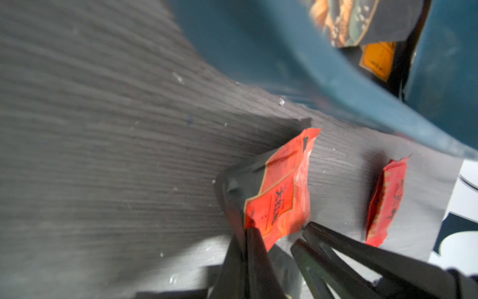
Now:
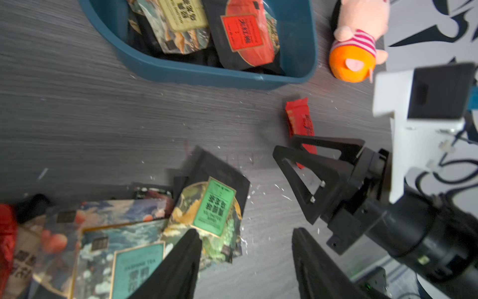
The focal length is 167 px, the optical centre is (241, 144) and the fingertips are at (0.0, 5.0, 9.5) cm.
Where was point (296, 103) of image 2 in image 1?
[398, 162]
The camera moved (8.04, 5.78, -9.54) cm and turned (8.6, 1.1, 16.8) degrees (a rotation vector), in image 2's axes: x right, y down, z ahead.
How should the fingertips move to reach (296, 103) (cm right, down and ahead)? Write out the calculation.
Match in image 1: (398, 162)
Lens distortion: small
With the camera's turn undone = (398, 162) rotated by (-8.6, -1.1, -16.8) degrees = (395, 141)
Parallax in x = 395 − 296 = 99 px
Pixels from centre = 395 − 241 = 154 px
Depth = (focal length × move right − pixels from centre × move ahead) / parallax = (167 × 8.04 − 154 × (-9.54)) / 99 = (1342.68 − (-1469.16)) / 99 = 2811.84 / 99 = 28.4 cm
Right of the camera ≈ 9.3 cm
Down from the camera ≈ -6.6 cm
From the fingertips = (right, down, depth) − fingertips = (9.3, -6.6, 28.4) − (0.0, 5.0, 9.5) = (9.3, -11.6, 18.9) cm
Would the fingertips close on that exact spot? no
